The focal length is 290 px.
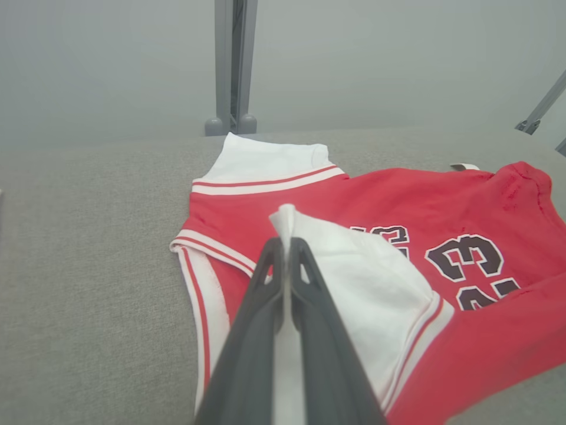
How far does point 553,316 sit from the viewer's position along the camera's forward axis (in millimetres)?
192

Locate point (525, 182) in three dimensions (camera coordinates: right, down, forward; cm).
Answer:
(29.4, -3.7, 33.7)

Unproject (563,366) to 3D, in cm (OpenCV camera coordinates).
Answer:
(23.0, 12.6, 21.3)

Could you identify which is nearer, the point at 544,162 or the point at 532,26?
the point at 544,162

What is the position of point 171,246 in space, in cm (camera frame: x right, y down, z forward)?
(-8.9, 2.7, 23.3)

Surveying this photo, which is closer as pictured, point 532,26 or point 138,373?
point 138,373

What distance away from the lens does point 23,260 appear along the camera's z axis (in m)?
0.213

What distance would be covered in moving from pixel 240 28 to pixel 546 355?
2.033 feet

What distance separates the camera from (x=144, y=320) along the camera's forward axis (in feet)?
0.632

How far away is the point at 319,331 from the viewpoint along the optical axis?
0.224 feet

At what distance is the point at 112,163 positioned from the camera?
0.314 meters

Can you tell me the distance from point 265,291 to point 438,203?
281mm

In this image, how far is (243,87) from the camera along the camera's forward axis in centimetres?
61.8

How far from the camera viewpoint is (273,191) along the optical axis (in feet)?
0.923

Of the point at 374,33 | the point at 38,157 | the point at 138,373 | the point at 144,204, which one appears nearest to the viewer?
the point at 138,373

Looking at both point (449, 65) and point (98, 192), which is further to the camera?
point (449, 65)

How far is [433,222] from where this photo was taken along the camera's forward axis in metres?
0.283

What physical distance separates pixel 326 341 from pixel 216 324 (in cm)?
14.3

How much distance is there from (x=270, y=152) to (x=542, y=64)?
0.936m

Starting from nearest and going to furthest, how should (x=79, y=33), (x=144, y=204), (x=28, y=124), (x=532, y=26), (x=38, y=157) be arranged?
(x=144, y=204), (x=38, y=157), (x=79, y=33), (x=28, y=124), (x=532, y=26)

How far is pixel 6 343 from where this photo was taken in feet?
0.563

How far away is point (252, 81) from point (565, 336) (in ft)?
2.026

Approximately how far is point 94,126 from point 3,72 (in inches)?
5.84
